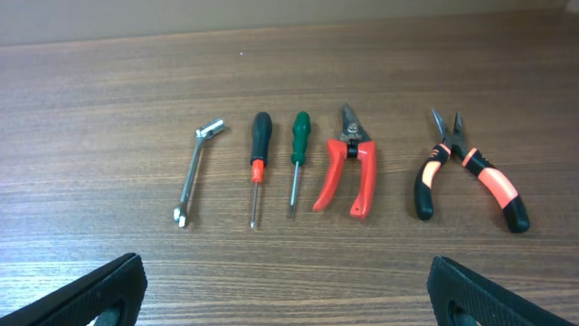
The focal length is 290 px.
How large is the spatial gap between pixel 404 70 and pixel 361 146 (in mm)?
199

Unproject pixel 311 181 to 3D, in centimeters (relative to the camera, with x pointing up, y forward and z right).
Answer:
(-2.0, 29.5, 2.5)

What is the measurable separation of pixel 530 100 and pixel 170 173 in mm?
445

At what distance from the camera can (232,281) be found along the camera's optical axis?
0.23m

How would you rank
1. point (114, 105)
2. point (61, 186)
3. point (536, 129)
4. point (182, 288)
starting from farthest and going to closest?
point (114, 105) > point (536, 129) > point (61, 186) > point (182, 288)

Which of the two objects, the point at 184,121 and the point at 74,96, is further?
the point at 74,96

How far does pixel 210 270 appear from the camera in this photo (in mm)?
237

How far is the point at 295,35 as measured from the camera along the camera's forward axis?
532 mm

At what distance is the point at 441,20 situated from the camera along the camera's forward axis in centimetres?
54.9

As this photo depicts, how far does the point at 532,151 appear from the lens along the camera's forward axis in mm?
306

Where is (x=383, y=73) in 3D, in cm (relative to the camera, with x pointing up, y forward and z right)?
(12.9, 42.8, 14.1)

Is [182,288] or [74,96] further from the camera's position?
[74,96]

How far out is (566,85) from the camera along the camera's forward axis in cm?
38.5

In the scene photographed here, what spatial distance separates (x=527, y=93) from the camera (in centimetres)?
37.7

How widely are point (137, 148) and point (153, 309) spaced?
0.19 m

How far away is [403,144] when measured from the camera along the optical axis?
32.4 cm

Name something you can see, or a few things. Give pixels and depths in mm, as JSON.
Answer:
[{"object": "black-and-red screwdriver", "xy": [258, 167], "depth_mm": 294}, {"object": "green screwdriver", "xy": [298, 161], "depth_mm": 303}, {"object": "small metal wrench", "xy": [191, 169], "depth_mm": 307}]

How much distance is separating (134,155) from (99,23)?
1.271 ft
